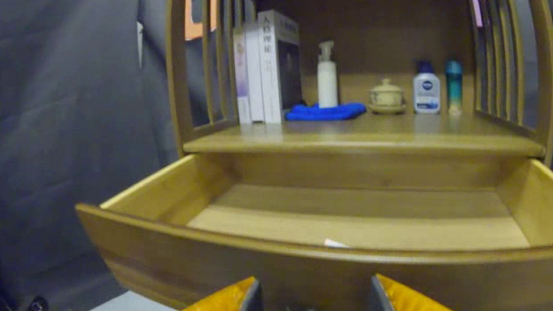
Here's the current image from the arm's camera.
Prompt: How far apart, point to point, are the white pump bottle at (327, 74) and the drawer at (358, 271) (centimetres)?
Response: 56.5 cm.

Prompt: What's the depth of the desk at (367, 138) in this frame (centimetres)?
Response: 35.6 cm.

Prompt: Distance of the drawer at (358, 271) from the lens (centimetres)?
Response: 13.4 cm.

Prompt: Checking: how far is the teal bottle at (453, 83) from my camera right now (centimetres)?
Response: 53.9 cm.

